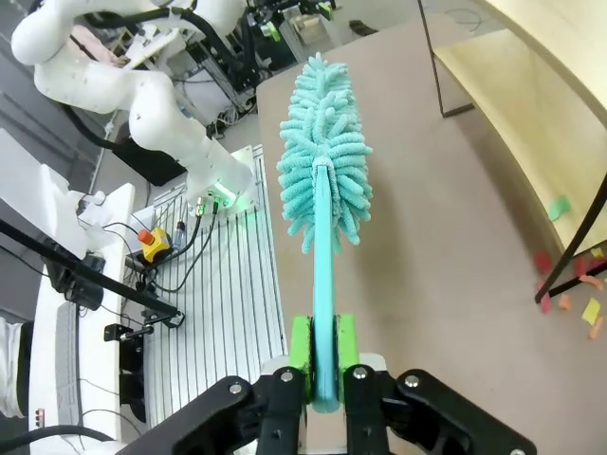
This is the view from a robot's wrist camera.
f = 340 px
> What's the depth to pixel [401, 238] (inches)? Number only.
21.5
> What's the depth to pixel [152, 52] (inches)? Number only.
70.2
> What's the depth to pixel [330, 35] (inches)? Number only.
82.3
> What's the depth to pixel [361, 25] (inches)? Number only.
91.1
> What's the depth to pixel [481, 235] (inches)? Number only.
19.3
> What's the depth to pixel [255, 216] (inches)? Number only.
35.1
